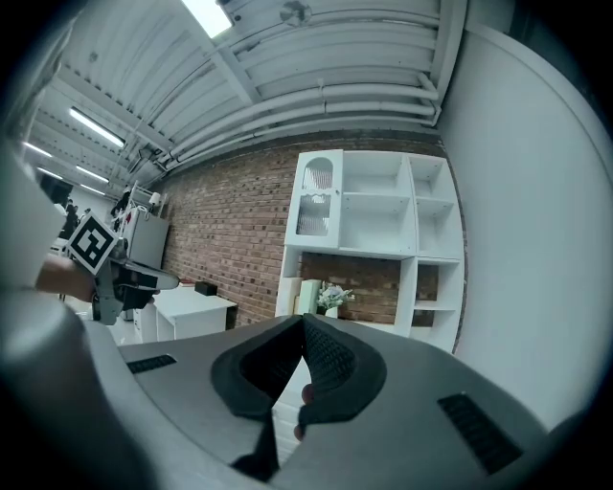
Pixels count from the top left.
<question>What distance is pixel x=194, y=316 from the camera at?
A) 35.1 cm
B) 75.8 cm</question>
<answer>B) 75.8 cm</answer>
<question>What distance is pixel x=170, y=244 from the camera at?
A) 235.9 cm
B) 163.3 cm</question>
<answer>B) 163.3 cm</answer>
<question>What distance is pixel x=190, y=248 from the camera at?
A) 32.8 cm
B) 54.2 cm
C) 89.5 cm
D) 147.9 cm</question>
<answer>D) 147.9 cm</answer>
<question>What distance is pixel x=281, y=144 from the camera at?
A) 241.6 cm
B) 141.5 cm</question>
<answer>B) 141.5 cm</answer>
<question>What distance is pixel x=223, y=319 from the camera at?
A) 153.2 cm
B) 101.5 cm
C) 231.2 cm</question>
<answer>B) 101.5 cm</answer>
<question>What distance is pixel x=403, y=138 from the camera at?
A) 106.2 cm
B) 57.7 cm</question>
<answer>A) 106.2 cm</answer>
